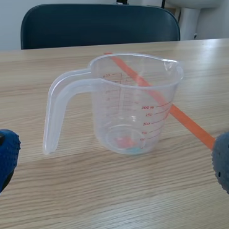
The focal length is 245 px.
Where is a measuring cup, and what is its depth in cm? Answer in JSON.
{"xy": [131, 99], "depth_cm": 21.5}
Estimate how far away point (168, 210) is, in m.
0.214
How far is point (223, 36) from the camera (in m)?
2.240
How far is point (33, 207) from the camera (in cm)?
21.1
